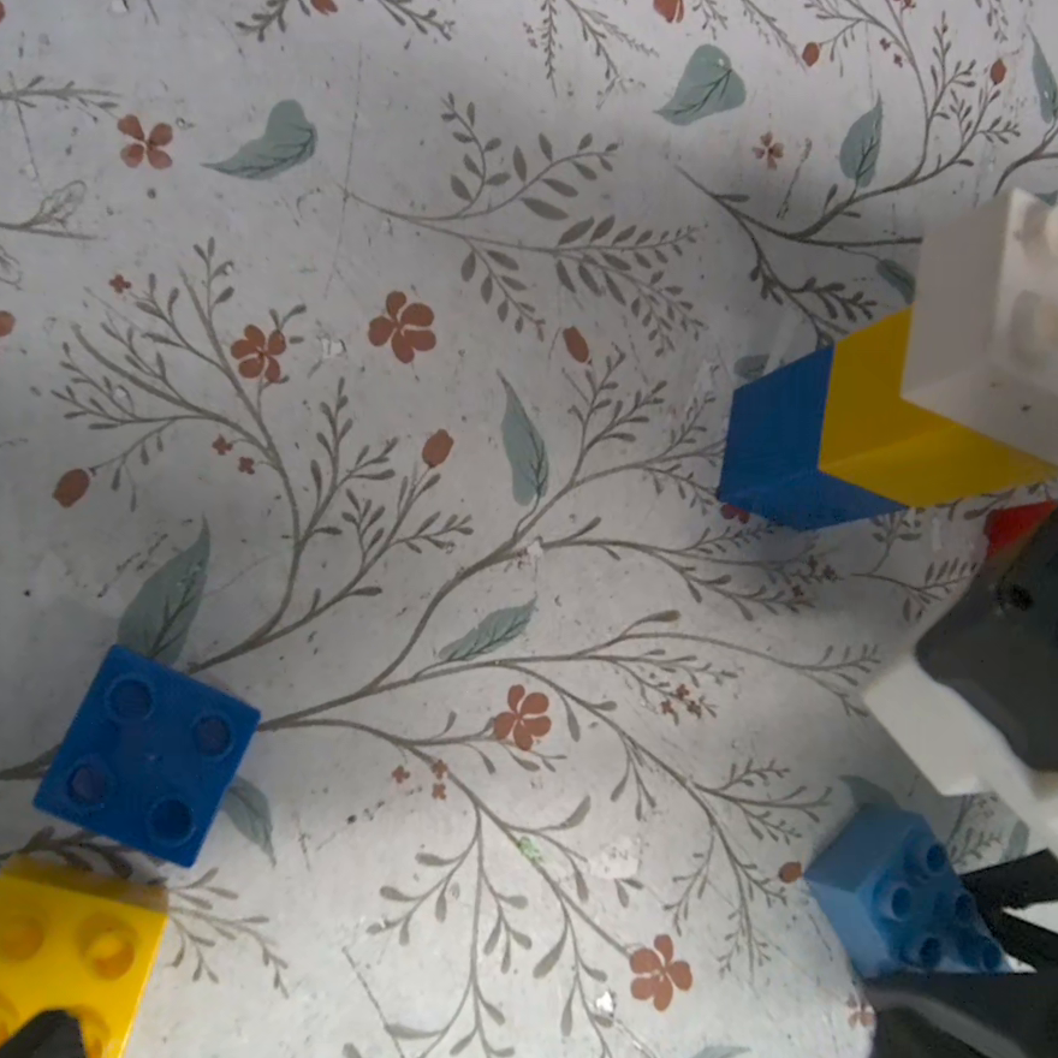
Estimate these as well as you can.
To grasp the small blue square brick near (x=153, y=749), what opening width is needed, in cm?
3.1 centimeters
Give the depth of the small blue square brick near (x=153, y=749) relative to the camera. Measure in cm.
15.7 centimeters
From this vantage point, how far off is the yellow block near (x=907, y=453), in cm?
17.9 centimeters
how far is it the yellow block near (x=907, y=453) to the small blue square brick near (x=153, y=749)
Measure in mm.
170 millimeters
